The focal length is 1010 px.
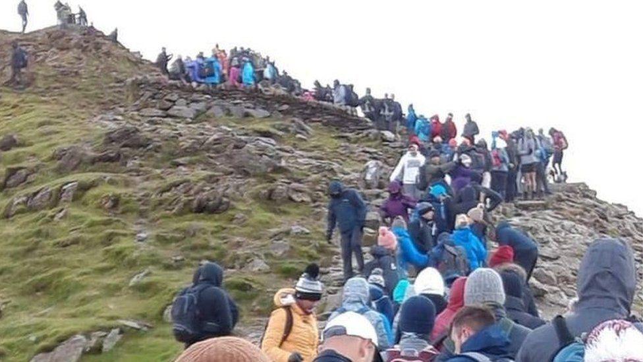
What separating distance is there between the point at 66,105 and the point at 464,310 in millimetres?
49002

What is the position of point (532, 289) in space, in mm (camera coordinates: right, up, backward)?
(5098, -2625, -24297)

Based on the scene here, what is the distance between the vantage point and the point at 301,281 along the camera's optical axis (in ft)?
35.8

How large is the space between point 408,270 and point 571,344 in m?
13.3

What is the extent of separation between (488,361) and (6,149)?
40044 mm

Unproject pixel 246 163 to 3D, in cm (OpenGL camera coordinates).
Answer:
(-269, 62, -3625)

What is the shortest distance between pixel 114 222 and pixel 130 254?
12.5 ft

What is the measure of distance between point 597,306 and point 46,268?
23021 millimetres

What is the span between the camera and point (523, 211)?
3481 cm

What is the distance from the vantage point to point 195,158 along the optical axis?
3797 cm

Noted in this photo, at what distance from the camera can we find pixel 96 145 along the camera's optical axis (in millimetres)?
40188

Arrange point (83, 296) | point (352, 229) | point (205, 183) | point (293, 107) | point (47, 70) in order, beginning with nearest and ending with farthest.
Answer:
1. point (352, 229)
2. point (83, 296)
3. point (205, 183)
4. point (293, 107)
5. point (47, 70)

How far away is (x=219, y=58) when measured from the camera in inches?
2034

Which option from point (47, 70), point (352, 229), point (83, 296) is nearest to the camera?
point (352, 229)

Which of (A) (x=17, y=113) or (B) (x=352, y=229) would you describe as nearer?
(B) (x=352, y=229)

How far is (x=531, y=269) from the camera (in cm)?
1597

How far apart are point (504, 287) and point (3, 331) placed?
1545cm

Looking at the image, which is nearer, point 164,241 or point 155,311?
point 155,311

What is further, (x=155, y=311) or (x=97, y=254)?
(x=97, y=254)

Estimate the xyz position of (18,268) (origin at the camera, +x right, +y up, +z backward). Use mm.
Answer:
(-8653, -2486, -28766)

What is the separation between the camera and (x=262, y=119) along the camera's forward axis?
4694 cm

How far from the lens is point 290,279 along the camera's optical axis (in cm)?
2528

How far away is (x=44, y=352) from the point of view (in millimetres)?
20703
